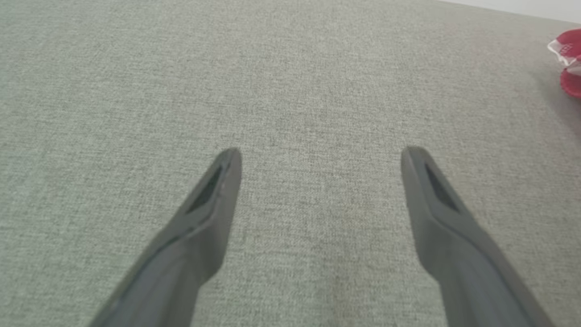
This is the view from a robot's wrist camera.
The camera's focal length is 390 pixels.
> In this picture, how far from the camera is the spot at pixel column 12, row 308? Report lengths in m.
0.148 m
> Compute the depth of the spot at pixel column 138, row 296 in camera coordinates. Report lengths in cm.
7.0 cm
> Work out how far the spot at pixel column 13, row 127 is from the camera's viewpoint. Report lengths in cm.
20.2 cm
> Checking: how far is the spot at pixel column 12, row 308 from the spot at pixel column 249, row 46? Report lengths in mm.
197 mm
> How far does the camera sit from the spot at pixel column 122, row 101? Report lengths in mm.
220 mm
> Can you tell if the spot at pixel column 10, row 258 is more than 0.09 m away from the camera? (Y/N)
Y
